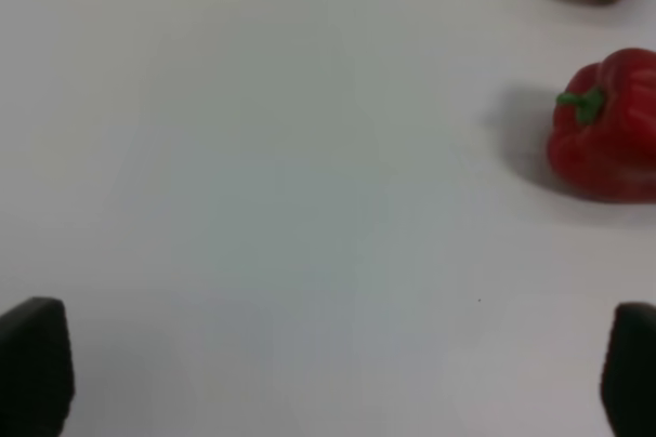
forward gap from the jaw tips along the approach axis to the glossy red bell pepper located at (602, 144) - 188 mm.
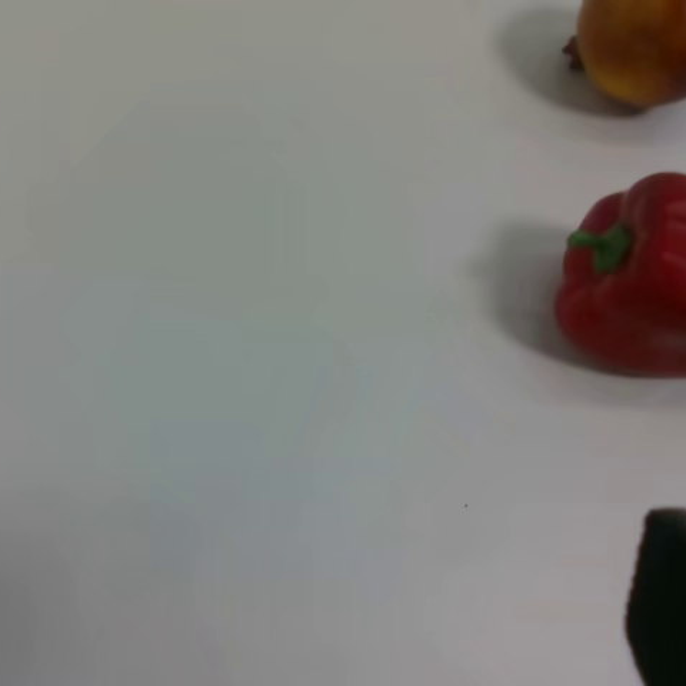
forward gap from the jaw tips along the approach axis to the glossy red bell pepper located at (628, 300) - 189 mm.
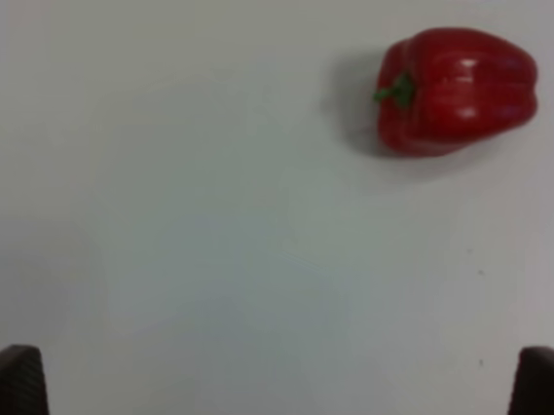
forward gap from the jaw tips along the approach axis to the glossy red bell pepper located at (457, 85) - 224 mm.
